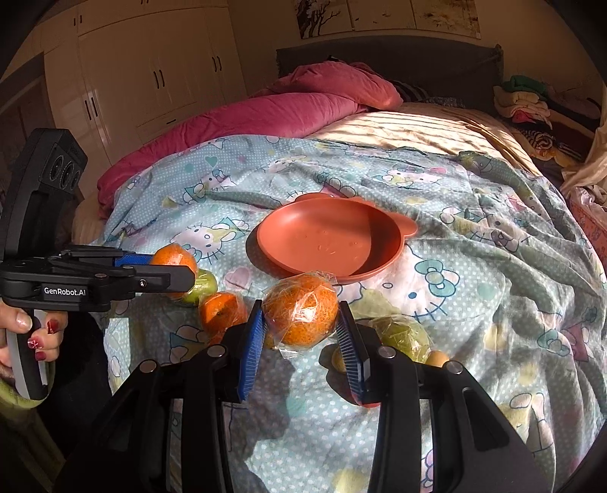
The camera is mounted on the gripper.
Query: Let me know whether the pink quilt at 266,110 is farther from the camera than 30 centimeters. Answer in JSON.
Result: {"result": true}
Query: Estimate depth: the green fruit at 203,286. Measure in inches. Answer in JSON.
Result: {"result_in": 8.2}
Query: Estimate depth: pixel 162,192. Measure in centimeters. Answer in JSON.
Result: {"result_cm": 37.7}
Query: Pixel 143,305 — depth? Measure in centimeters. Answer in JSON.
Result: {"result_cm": 22.4}
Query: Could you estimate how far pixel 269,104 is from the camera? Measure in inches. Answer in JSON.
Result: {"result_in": 23.4}
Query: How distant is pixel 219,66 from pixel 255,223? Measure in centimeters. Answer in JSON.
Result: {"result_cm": 287.1}
